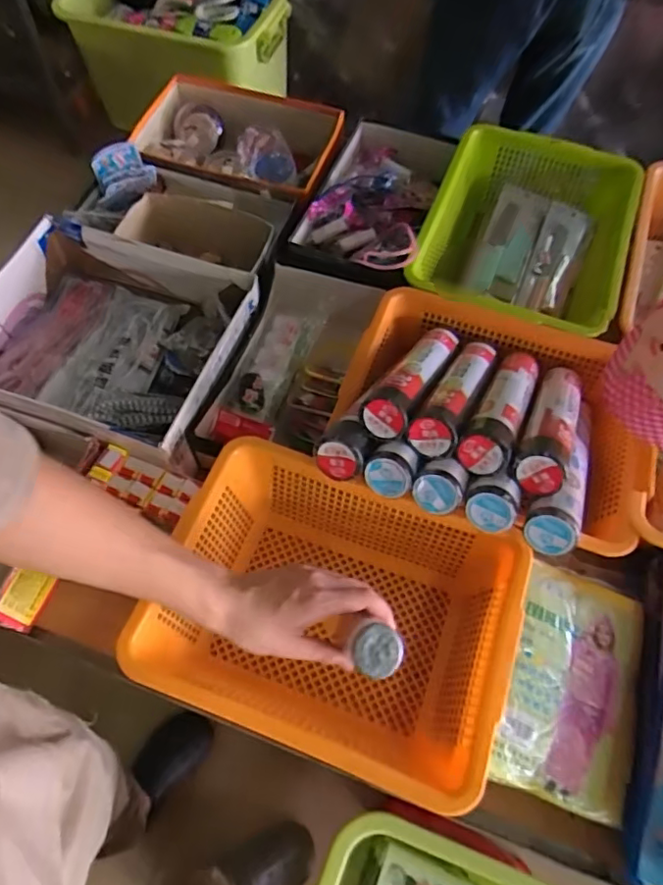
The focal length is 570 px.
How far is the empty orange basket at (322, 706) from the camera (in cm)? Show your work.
Edge pixels: (117, 638), (487, 785)
Real span ≈ 44.6 cm
Span in pixels = √((487 - 117)² + (785 - 638)²) = 398 px
Distance from the camera = focal length × real span / span in pixels = 570 × 44.6 / 398 = 63.9 cm
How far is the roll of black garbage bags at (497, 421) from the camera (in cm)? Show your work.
Edge pixels: (531, 354), (471, 474)
Real span ≈ 15.7 cm
Span in pixels = √((531 - 471)² + (474 - 354)²) = 134 px
Distance from the camera = focal length × real span / span in pixels = 570 × 15.7 / 134 = 66.8 cm
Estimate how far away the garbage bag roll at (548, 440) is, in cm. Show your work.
Edge pixels: (568, 368), (530, 497)
Real span ≈ 15.8 cm
Span in pixels = √((568 - 530)² + (497 - 368)²) = 134 px
Distance from the camera = focal length × real span / span in pixels = 570 × 15.8 / 134 = 67.2 cm
